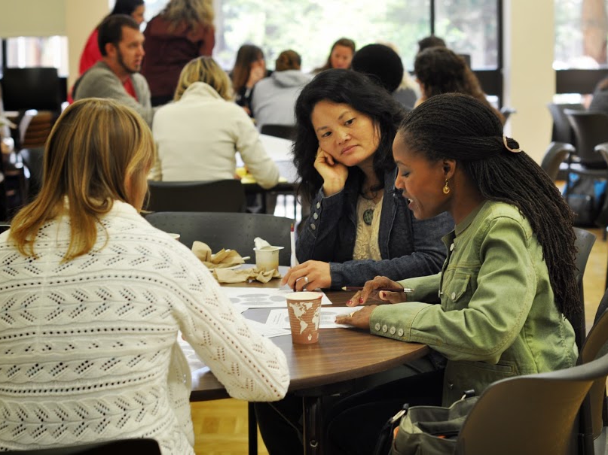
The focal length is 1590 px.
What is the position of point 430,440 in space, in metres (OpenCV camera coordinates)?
(0.21, 0.36, 2.65)

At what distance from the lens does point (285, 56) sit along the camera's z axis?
1165cm

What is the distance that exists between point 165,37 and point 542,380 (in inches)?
332

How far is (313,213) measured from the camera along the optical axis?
186 inches

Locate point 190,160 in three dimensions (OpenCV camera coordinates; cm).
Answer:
(-54, -32, 759)

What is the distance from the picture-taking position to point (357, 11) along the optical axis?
61.8 ft

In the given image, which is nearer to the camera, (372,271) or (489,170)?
(489,170)

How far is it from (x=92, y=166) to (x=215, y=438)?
10.9 feet

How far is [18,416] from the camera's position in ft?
7.85

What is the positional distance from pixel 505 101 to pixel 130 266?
54.7 ft

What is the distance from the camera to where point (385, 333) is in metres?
3.31

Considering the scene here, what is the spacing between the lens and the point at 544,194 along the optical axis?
3.30m

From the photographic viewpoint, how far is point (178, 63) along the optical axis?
1055 cm

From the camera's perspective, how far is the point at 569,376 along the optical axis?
7.31 ft

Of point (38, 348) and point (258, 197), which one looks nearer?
point (38, 348)

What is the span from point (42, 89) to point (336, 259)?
11845 millimetres

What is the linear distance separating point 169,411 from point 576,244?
2.18m

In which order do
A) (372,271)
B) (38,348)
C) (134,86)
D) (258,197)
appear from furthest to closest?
1. (258,197)
2. (134,86)
3. (372,271)
4. (38,348)

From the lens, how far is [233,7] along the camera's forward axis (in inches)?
738

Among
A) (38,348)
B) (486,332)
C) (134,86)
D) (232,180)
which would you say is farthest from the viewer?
(134,86)

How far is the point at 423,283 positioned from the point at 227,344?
1.42 metres

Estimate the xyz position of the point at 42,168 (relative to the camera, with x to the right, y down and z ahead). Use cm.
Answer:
(-44, -10, 266)

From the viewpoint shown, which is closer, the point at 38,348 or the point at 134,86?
the point at 38,348
